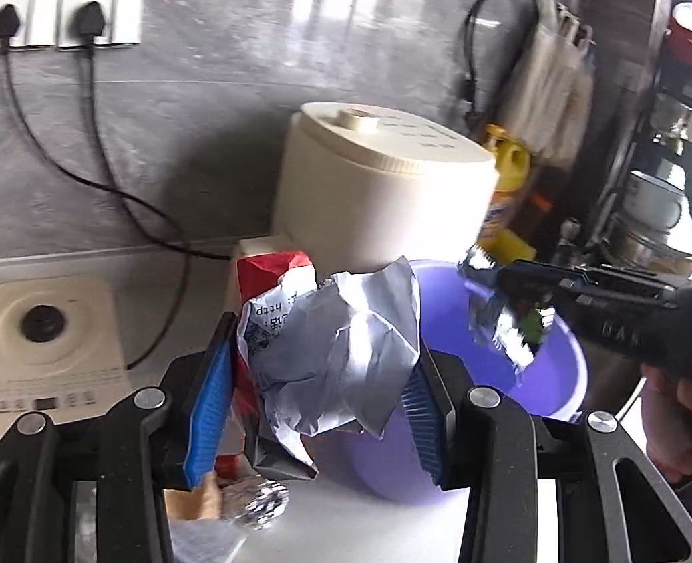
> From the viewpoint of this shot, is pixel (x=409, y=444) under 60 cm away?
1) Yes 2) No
1)
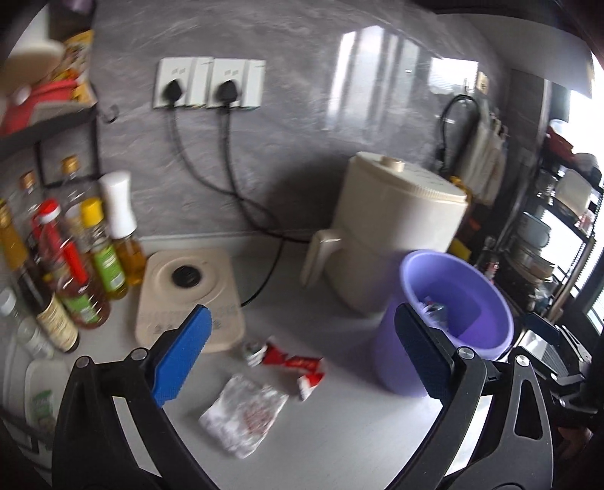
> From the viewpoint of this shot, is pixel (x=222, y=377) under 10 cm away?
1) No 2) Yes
1)
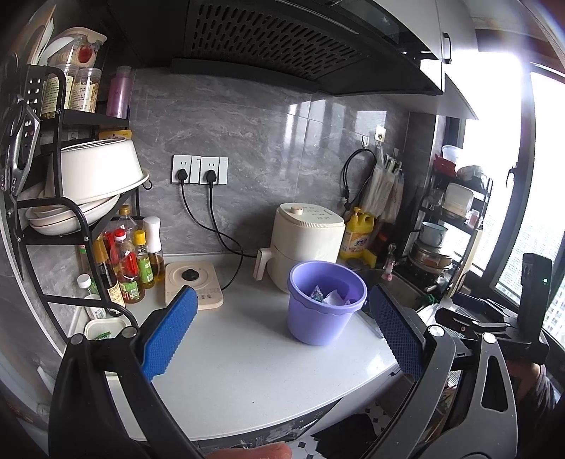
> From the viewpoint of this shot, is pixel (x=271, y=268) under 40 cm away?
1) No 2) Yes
1)
